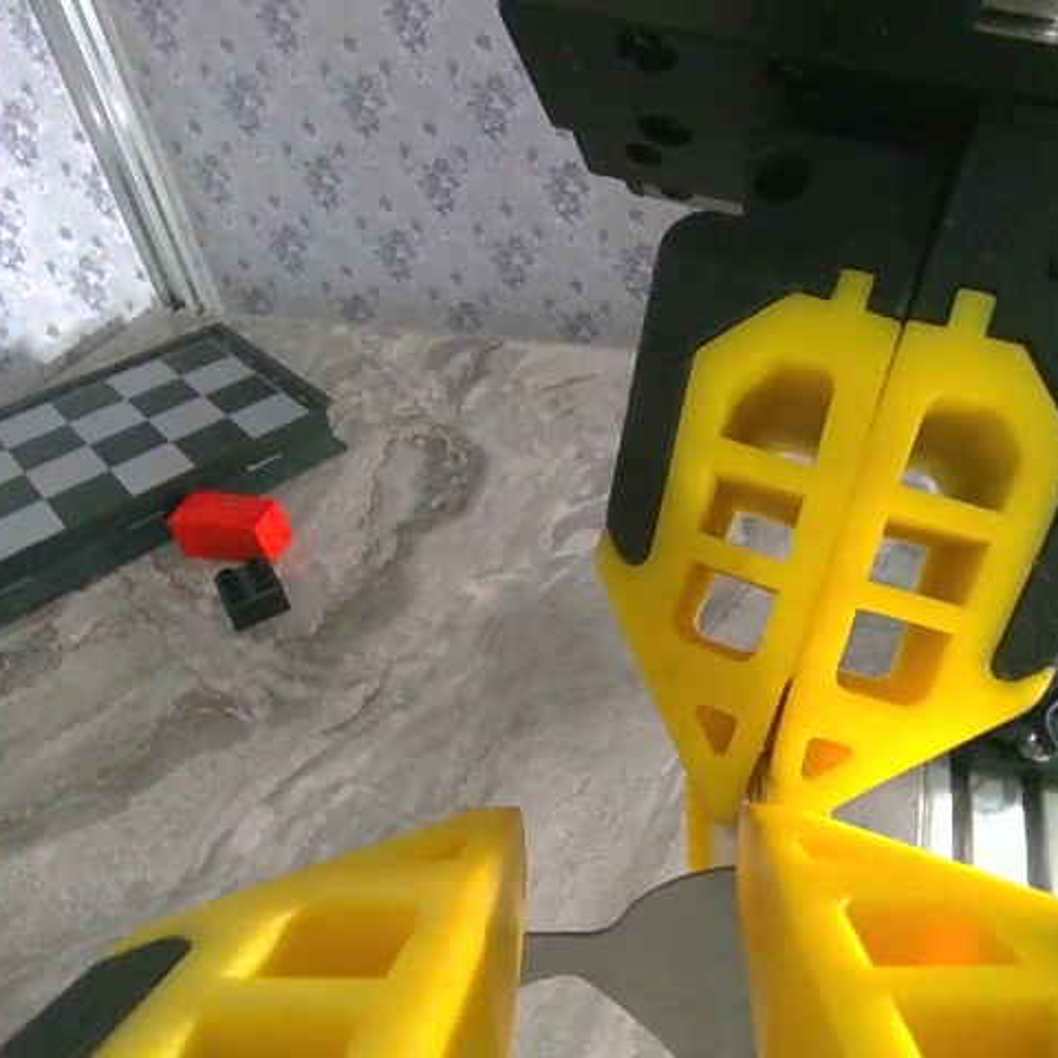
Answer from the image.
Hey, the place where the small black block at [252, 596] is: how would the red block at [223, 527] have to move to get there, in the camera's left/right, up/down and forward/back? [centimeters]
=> right 3.0, then down 3.8, then back 3.1
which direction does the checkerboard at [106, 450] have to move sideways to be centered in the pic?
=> right
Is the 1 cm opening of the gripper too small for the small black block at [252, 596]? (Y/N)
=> Y.
